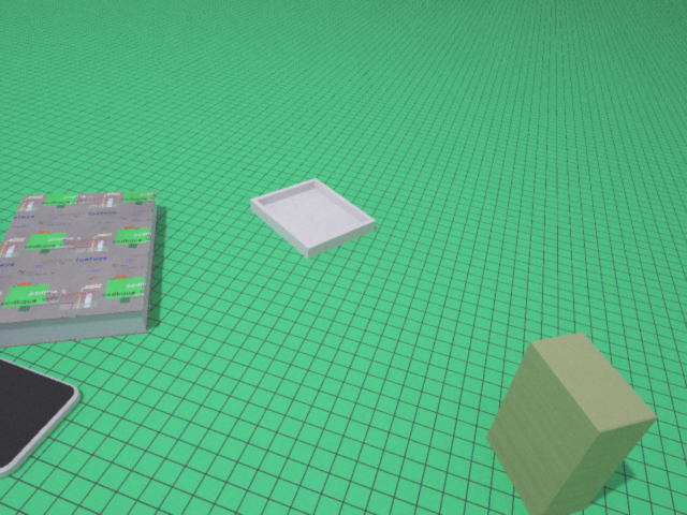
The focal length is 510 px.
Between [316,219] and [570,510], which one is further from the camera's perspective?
[316,219]

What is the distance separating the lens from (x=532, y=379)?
29.5 centimetres

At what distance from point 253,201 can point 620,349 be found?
376mm

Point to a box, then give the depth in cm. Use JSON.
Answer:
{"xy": [566, 425], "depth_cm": 27.1}

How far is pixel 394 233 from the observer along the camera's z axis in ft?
1.772

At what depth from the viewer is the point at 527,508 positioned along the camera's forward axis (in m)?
0.315

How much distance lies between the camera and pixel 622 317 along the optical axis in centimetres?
46.7

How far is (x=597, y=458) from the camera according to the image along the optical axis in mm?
270

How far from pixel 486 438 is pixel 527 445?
4.8cm

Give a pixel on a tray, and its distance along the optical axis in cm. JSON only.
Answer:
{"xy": [311, 217], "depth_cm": 54.5}

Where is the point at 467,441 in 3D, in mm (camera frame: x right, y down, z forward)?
(86, 127, 350)

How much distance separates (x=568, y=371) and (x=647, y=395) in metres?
0.173

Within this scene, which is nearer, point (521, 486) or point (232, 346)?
point (521, 486)

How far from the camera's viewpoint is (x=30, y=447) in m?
0.312

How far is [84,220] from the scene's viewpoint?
0.468 metres

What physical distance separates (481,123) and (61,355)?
0.663 metres

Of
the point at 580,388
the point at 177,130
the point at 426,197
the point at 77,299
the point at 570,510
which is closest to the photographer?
the point at 580,388

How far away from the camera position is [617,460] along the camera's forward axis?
281 mm

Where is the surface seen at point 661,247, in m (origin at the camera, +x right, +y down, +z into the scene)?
(0.355, -0.011, 0.565)

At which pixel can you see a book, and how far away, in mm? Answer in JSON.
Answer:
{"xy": [77, 267], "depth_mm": 417}
